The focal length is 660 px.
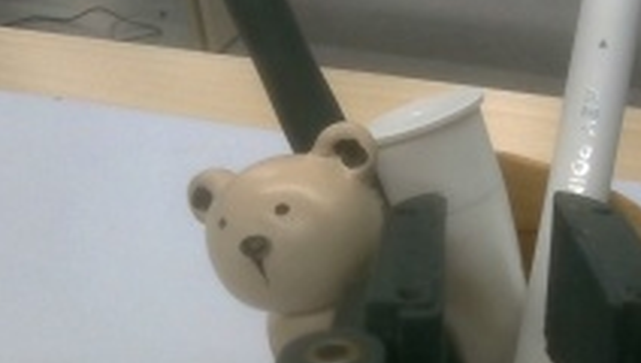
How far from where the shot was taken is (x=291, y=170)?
0.338ft

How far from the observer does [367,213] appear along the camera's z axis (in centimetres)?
9.3

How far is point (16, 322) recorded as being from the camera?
8.92 inches

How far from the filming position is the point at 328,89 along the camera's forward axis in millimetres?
128

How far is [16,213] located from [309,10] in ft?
6.194

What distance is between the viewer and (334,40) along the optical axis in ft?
6.241

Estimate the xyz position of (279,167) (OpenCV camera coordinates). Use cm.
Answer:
(-0.6, -0.2, 10.4)

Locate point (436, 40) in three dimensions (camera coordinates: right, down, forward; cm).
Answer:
(33.9, -40.4, 187.7)

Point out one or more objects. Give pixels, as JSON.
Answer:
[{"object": "long white pen", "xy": [588, 128]}]

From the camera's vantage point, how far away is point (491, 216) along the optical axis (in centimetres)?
10.9

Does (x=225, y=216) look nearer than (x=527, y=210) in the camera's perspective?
Yes

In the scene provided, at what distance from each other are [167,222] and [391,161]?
0.555ft

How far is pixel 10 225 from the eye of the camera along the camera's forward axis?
0.871 feet

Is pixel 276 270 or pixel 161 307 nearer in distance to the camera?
pixel 276 270

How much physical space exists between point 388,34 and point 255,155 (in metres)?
1.701

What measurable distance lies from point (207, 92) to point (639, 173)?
0.752ft

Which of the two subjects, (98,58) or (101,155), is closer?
(101,155)

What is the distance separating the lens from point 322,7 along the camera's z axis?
209.0 centimetres
